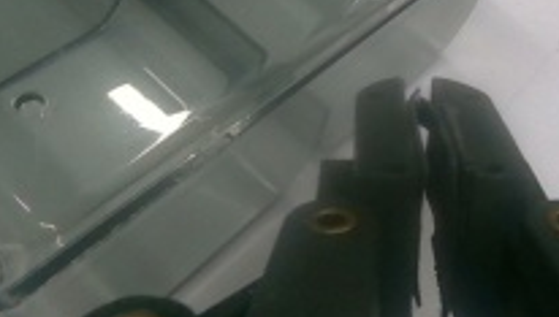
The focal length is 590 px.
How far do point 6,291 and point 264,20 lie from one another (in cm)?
10.1

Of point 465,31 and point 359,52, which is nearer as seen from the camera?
point 359,52

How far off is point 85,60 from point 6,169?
0.100ft

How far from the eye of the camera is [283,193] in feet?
0.430

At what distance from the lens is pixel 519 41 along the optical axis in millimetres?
163

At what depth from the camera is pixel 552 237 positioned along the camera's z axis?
6.4 cm

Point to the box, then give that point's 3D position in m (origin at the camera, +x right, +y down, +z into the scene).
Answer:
[207, 33], at (-0.018, -0.032, 0.151)

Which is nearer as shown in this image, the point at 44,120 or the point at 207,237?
the point at 207,237

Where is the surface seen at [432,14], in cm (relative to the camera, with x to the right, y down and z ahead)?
(3.3, -3.1, 12.2)

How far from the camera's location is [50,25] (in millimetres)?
147

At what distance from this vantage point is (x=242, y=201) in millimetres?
117

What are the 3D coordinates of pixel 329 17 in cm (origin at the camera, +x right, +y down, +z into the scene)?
(1.4, -3.8, 15.7)

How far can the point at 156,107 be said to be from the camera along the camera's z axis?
13.9cm

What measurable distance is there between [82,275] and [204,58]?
7.7 cm

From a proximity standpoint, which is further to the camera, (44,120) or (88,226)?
(44,120)

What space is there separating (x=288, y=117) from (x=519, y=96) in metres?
0.084

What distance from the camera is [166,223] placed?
0.091 meters

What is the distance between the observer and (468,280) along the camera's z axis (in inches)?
3.00
